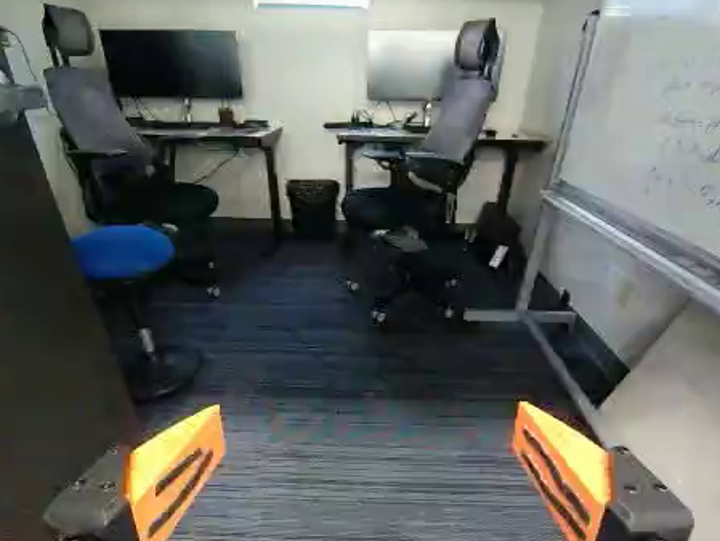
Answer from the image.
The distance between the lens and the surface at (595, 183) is 128.6 cm.
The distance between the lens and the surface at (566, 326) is 183.8 cm.
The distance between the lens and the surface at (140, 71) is 255.8 cm.
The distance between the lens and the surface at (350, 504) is 98.4 cm.
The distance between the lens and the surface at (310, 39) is 262.8 cm.
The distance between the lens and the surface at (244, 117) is 283.9 cm.
